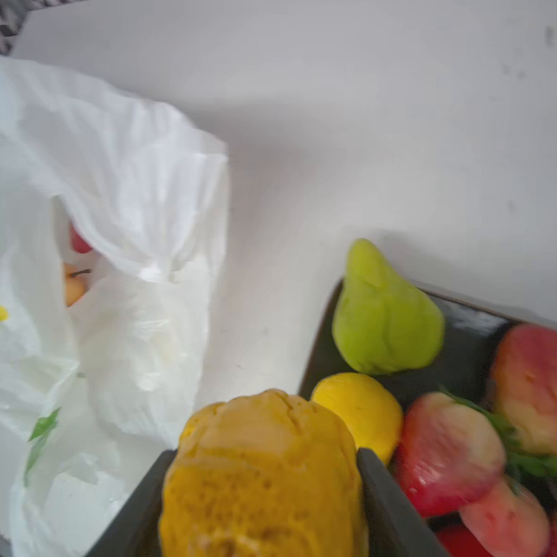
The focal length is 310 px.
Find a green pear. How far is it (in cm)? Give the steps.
Pixel: (385, 314)
Endpoints: (341, 355), (410, 283)
Apparent span = sqrt((410 - 341)^2 + (355 - 283)^2) = 100 px
Actual span: about 5.9 cm
Depth = focal length * actual span / apparent span = 310 * 5.9 / 100 = 18.3 cm
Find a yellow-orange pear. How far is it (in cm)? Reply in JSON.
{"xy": [264, 482], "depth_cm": 6.2}
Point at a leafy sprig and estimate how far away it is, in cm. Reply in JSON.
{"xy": [535, 463], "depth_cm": 16.5}
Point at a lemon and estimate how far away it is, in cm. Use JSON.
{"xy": [359, 410], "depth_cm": 18.8}
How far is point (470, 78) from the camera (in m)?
0.276
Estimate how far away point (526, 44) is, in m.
0.269
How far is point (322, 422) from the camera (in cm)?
7.9
